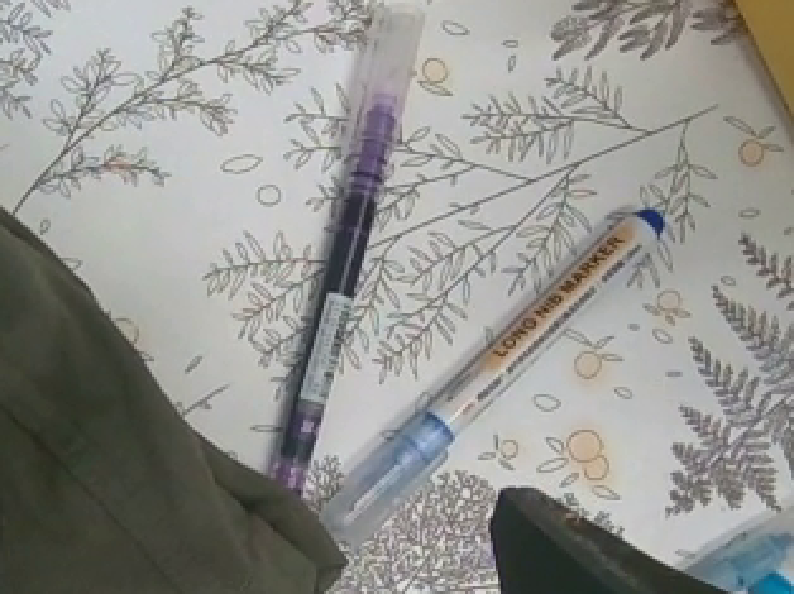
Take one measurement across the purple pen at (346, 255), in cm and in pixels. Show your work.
Actual size ≈ 13.6 cm
Endpoints: (295, 490), (401, 6)
Apparent size = sqrt((401 - 295)^2 + (490 - 6)^2) = 495 px
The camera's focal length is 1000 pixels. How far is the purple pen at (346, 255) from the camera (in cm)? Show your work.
Distance from the camera = focal length * actual size / apparent size = 1000 * 13.6 / 495 = 27.5 cm
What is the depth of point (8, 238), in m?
0.223
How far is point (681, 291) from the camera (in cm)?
30.2
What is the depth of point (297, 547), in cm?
25.4
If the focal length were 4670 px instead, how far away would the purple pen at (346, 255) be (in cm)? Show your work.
Distance from the camera = focal length * actual size / apparent size = 4670 * 13.6 / 495 = 128.3 cm
